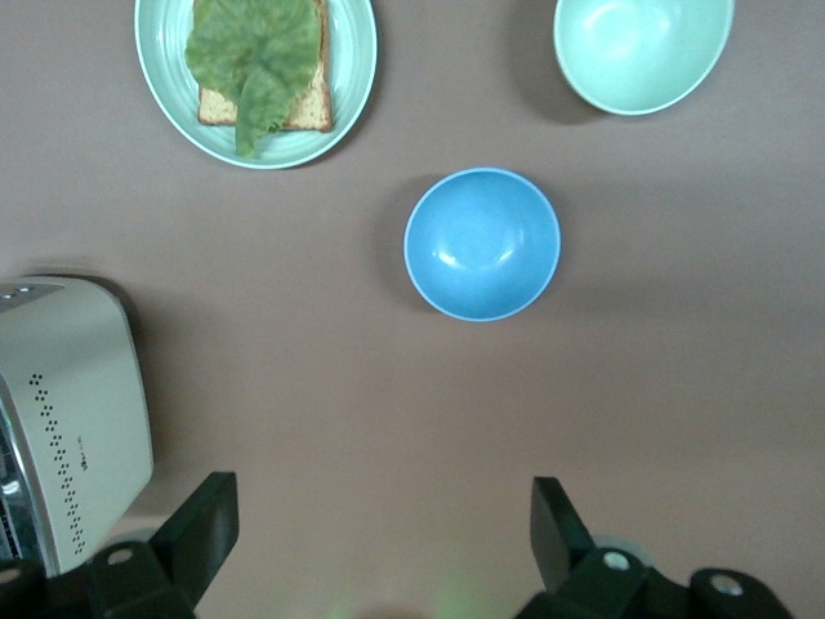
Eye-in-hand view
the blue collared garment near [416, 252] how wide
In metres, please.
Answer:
Not visible
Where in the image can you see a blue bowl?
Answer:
[482, 243]
